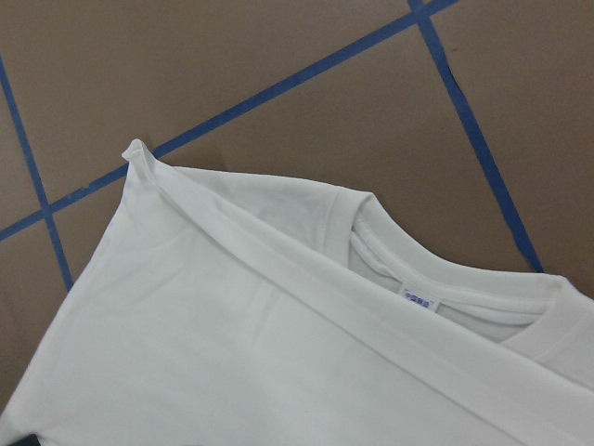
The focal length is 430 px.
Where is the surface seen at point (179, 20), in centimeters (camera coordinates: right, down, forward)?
(-10.7, -18.1, 38.7)

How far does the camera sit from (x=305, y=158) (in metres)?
0.351

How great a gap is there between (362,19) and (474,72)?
97mm

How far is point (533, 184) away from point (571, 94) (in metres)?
0.068

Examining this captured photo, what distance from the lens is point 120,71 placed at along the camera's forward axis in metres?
0.403

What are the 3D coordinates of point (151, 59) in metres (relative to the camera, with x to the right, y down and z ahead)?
(-0.134, -0.148, 0.394)

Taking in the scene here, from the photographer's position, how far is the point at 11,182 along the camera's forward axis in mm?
435

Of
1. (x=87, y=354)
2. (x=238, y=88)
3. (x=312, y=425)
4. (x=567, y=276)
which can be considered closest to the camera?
(x=567, y=276)

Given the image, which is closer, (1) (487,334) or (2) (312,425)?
(1) (487,334)

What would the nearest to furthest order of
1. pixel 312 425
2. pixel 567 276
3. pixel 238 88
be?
pixel 567 276 < pixel 312 425 < pixel 238 88

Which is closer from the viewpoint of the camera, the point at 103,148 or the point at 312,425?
the point at 312,425

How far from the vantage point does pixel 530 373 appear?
0.298m

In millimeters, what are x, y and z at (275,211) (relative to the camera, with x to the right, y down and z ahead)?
(-19, -8, 353)

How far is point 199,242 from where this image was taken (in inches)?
14.60

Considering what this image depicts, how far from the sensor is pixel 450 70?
323mm

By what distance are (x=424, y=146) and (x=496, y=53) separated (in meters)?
0.083

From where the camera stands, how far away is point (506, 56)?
0.313 m

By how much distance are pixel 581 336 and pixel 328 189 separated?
0.204m

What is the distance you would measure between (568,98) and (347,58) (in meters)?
0.163

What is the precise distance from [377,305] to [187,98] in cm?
24.2

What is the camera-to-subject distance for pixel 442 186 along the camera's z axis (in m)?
0.322

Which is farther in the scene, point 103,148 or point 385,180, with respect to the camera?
point 103,148

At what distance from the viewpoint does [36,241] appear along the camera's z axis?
1.391ft
